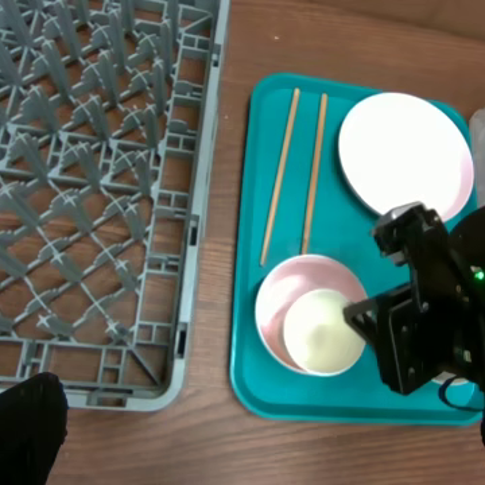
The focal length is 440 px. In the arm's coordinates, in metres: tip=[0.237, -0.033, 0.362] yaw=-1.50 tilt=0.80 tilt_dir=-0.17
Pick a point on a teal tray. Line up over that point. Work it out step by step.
Teal tray: at (348, 398)
Going straight down, the gripper lands at: (188, 389)
Error right in the picture ≈ 0.170 m
Error up in the picture ≈ -0.008 m
Picture right, in the arm's axes = (cos(yaw), sin(yaw)) = (cos(-1.50), sin(-1.50)) = (0.071, -0.997)
Picture up, in the arm's axes = (-sin(yaw), cos(yaw)) = (0.997, 0.071)
Move = error right × picture right + error up × picture up = 0.170 × (0.071, -0.997) + (-0.008) × (0.997, 0.071) = (0.004, -0.170) m
Target = tip + move = (0.237, -0.033) + (0.004, -0.170) = (0.241, -0.203) m
Distance to move = √(0.004² + (-0.170)²) = 0.170 m
Lined up before moving (within 0.02 m)? 0.170 ≥ 0.02, so no
